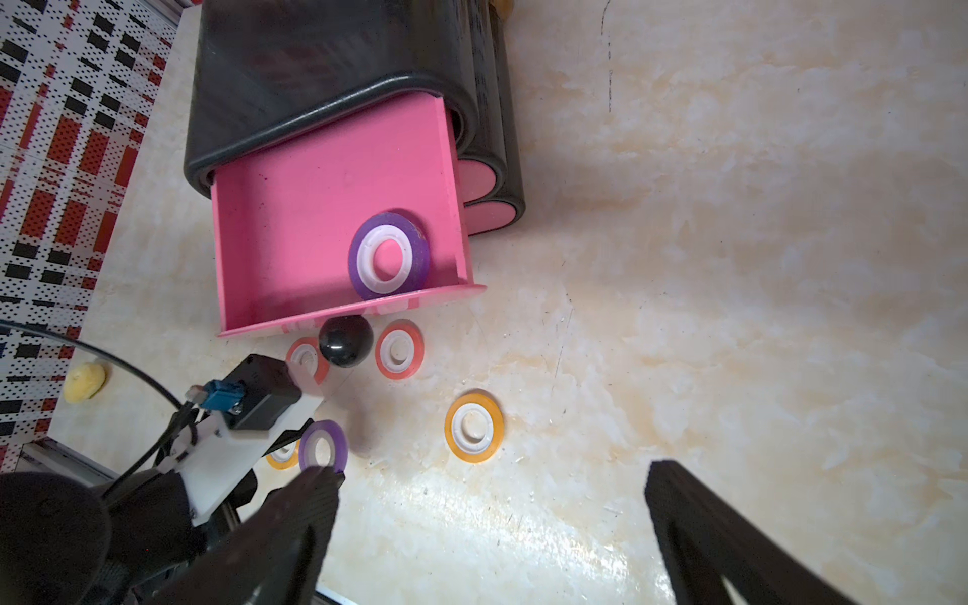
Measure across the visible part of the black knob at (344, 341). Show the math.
Actual size ≈ 3.1 cm
Opposite edges: (319, 344), (373, 339)
Apparent size = √((373 - 319)² + (344 - 339)²) = 54 px
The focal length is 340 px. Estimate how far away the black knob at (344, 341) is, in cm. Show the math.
Depth = focal length × actual size / apparent size = 340 × 3.1 / 54 = 19.5 cm
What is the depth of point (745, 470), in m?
0.24
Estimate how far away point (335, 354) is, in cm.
19.8
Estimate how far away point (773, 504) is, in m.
0.23
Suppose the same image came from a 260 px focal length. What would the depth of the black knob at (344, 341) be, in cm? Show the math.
Depth = focal length × actual size / apparent size = 260 × 3.1 / 54 = 14.9 cm
